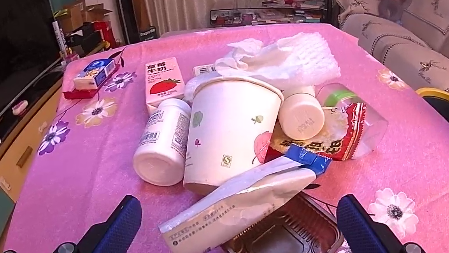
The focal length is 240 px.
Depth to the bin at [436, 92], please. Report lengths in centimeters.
40.6 centimeters
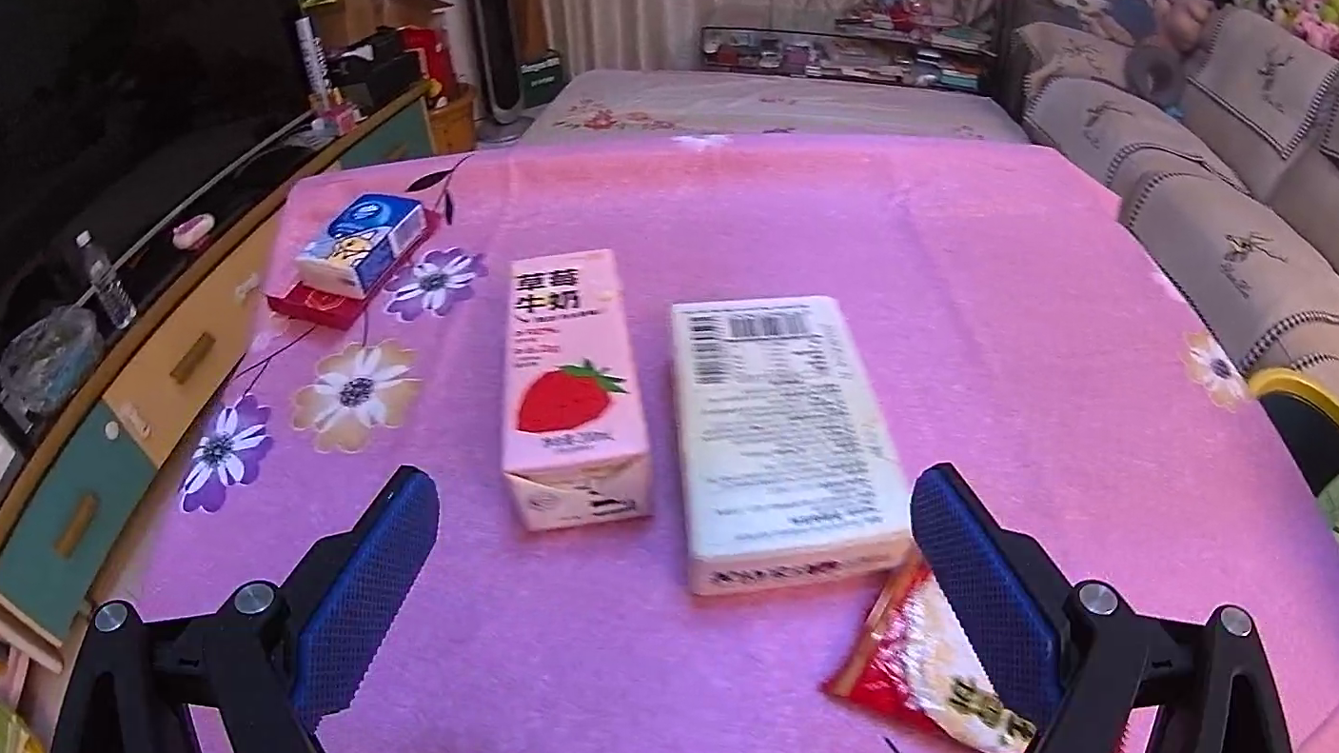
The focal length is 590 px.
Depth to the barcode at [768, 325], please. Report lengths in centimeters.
23.3 centimeters
